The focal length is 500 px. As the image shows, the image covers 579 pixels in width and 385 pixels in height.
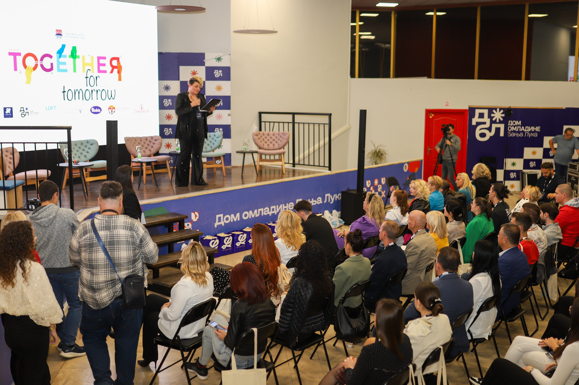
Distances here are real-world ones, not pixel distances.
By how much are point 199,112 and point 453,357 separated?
4962 millimetres

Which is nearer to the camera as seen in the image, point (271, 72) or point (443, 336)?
point (443, 336)

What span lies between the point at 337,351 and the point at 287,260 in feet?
3.00

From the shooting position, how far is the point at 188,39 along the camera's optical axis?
949 centimetres

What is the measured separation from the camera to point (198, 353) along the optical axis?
4.31m

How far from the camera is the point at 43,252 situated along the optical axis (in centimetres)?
399

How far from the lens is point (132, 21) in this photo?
8393mm

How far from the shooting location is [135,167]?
8933mm

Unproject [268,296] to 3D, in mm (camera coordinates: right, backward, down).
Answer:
(-137, -3330, 693)

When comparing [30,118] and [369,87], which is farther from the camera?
[369,87]

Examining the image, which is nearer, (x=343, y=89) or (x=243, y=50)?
(x=243, y=50)

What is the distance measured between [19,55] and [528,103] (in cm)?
1143

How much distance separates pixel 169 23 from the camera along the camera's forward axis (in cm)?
942

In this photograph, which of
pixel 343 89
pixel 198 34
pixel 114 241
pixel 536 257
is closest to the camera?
pixel 114 241

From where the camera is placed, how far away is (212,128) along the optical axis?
32.4 feet

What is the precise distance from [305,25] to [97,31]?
4.62 m

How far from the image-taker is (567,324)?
3.64 m

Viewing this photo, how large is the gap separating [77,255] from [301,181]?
532cm

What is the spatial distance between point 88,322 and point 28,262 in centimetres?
71

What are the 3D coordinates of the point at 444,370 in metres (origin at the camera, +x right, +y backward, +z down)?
(0.91, -2.89, 1.04)

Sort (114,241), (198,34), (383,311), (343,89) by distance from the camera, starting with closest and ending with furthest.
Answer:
(383,311), (114,241), (198,34), (343,89)

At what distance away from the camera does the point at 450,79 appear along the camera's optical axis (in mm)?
13073

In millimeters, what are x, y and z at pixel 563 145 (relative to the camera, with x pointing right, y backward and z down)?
(6028, -10704, -1030)
